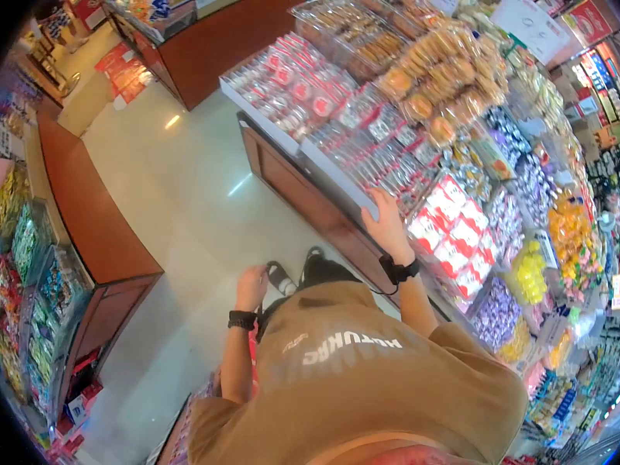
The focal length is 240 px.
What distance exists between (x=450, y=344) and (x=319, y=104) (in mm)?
670

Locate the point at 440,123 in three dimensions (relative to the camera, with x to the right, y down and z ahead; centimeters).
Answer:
(34.3, -29.1, 51.4)

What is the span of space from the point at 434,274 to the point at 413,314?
0.364 m

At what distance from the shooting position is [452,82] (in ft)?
1.413

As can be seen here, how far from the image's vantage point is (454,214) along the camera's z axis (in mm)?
614

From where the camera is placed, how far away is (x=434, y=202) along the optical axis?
2.004 feet

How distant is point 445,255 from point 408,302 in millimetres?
244

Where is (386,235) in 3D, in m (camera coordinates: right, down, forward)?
(0.152, 0.006, 0.458)

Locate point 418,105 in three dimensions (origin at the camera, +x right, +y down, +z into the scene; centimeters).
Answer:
(29.5, -35.2, 53.7)

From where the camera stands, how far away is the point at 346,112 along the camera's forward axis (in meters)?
0.585

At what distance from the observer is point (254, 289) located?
56.7 centimetres

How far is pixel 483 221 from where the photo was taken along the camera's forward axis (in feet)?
2.046

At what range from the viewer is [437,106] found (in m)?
0.542

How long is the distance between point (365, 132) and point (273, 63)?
0.369 meters

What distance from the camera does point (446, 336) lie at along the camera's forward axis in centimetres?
31.5

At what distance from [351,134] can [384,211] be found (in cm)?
27.1

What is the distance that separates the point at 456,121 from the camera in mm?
526

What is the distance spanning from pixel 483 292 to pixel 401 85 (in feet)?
2.757
